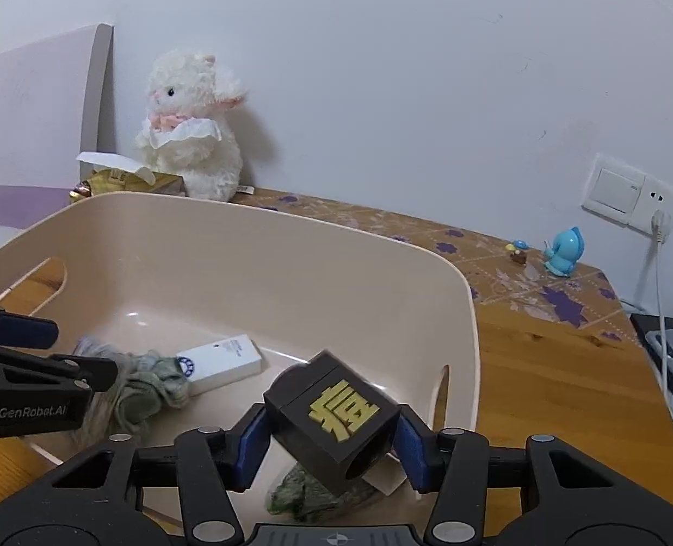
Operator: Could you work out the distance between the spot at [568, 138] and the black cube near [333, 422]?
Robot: Roughly 21.5in.
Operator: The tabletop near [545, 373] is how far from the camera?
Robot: Maybe 13.3in.
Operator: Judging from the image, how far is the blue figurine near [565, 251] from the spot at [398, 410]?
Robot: About 18.7in.
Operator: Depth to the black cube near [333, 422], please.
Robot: I'd say 4.6in.
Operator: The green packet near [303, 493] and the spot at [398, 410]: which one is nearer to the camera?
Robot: The spot at [398, 410] is nearer.
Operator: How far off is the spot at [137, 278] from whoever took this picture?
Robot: Depth: 12.7in.
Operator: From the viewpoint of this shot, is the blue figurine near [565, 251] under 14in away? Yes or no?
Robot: No
